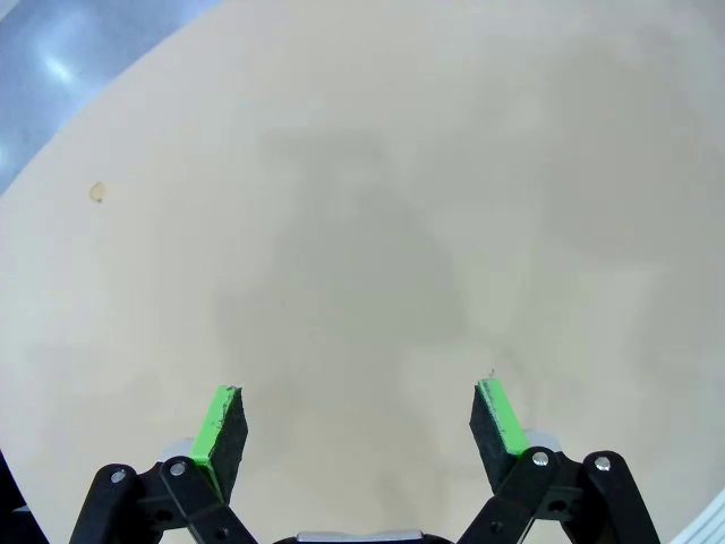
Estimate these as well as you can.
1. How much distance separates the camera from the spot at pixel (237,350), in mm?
About 260 millimeters
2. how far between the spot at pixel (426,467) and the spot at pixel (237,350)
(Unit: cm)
About 14.4 centimeters
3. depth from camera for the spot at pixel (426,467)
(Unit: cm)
About 24.0 centimeters
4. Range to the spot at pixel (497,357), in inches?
About 9.6 inches
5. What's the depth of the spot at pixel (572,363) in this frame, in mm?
About 239 millimeters
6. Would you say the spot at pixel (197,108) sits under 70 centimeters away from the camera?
Yes
